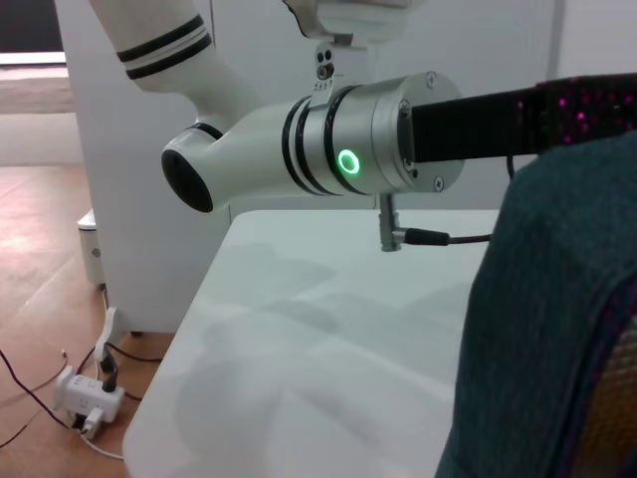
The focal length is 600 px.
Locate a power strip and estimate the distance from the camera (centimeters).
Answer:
[88,399], 160.9 centimeters

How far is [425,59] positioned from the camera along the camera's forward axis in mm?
1190

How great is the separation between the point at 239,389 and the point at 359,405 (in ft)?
0.260

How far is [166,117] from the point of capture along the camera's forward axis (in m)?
1.486

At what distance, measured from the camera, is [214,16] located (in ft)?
4.119

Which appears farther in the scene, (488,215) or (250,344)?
(488,215)

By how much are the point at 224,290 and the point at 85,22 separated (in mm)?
1148

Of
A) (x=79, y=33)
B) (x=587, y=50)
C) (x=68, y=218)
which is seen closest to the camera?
(x=587, y=50)

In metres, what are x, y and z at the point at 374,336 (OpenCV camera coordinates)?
(0.038, 0.072, 0.457)

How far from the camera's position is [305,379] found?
15.93 inches

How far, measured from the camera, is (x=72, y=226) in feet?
9.075

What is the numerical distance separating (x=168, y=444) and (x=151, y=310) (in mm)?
1539

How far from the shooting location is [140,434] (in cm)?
35.4

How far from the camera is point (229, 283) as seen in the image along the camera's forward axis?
53.9 cm

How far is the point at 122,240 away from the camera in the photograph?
5.631 ft

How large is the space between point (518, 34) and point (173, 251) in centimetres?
103.4

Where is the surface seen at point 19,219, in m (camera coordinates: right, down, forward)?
(-1.421, -0.099, 2.829)

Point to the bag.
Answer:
(537, 330)

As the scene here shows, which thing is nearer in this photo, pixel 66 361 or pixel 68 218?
pixel 66 361
